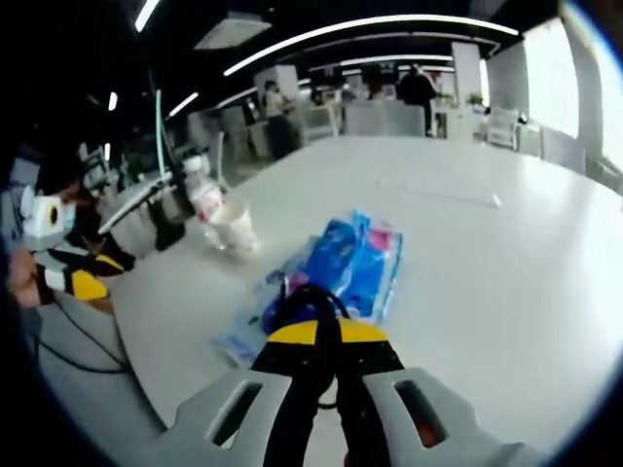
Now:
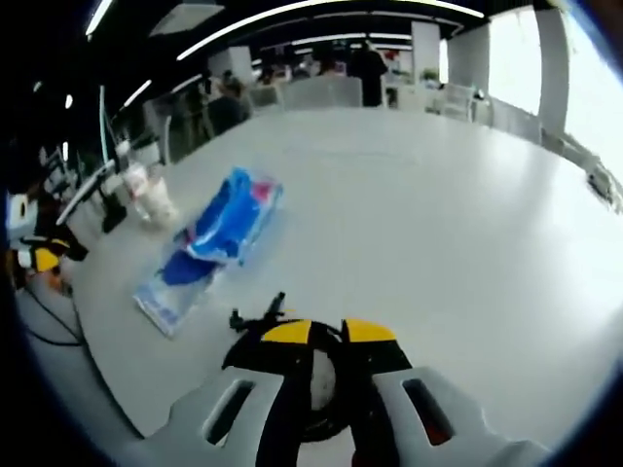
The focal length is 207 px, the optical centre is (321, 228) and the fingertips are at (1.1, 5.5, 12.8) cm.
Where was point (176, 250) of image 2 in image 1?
[276, 296]
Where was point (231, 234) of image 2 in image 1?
[360, 289]
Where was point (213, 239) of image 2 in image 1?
[344, 294]
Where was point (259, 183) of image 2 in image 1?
[376, 229]
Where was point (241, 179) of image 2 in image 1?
[363, 225]
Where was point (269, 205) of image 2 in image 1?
[394, 257]
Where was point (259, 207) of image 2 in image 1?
[382, 258]
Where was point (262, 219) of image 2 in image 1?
[390, 273]
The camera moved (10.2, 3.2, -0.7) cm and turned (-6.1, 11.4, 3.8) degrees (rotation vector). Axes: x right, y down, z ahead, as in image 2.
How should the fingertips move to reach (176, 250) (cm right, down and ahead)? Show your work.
Match in image 1: (276, 296)
Lens distortion: too large to triangulate
Depth by eye ≈ 24.0 cm
Right of the camera ≈ -20.5 cm
Down from the camera ≈ 3.1 cm
Offset = (right, down, depth) − fingertips = (-20.5, 3.1, 24.0) − (1.1, 5.5, 12.8) = (-21.6, -2.4, 11.2) cm
Between the fingers? no
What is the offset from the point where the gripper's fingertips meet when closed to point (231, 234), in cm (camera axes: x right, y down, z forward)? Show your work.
Match in image 1: (360, 289)
Lens distortion: too large to triangulate
Depth by eye ≈ 21.5 cm
Right of the camera ≈ -10.0 cm
Down from the camera ≈ 0.7 cm
Offset = (right, down, depth) − fingertips = (-10.0, 0.7, 21.5) − (1.1, 5.5, 12.8) = (-11.1, -4.8, 8.7) cm
Between the fingers? no
